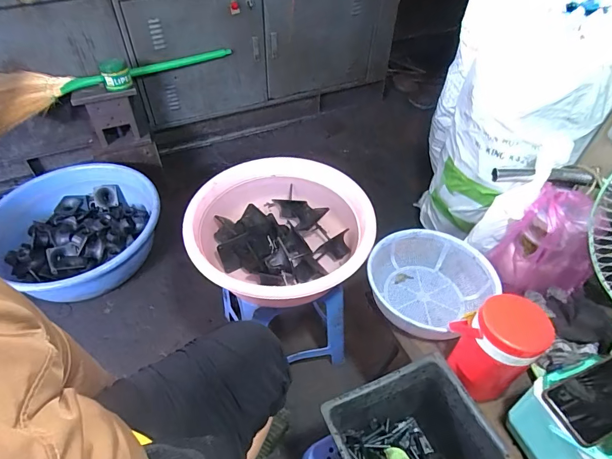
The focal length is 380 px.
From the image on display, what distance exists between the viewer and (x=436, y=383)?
750 mm

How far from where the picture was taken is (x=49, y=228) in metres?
1.455

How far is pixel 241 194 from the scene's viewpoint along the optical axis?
0.991 metres

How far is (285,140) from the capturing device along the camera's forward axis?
6.731 feet

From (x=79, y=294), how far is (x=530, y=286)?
1322mm

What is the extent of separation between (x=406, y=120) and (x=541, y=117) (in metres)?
1.029

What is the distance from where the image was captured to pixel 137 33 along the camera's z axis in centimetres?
152.2

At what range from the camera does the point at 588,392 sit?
74.4 cm

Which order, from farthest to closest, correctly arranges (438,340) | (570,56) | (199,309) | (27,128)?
(27,128)
(199,309)
(570,56)
(438,340)

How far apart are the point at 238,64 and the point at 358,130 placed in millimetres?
703

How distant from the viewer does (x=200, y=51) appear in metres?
1.642

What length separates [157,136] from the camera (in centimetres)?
183.5

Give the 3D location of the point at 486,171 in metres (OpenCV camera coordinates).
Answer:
(0.513, -0.168, 1.142)

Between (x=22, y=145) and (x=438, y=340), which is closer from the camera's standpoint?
(x=438, y=340)

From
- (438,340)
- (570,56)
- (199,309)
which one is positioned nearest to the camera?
(438,340)

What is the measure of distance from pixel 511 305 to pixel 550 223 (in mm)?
232

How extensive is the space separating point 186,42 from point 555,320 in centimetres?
161.1

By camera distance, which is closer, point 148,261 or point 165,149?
point 148,261

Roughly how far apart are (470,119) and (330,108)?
1045mm

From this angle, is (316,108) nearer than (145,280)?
No

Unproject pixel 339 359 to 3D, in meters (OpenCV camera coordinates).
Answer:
(0.105, 0.418, 1.246)

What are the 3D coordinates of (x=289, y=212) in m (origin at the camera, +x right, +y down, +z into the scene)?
(-0.043, -0.044, 0.974)

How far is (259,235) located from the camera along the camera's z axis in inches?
35.45
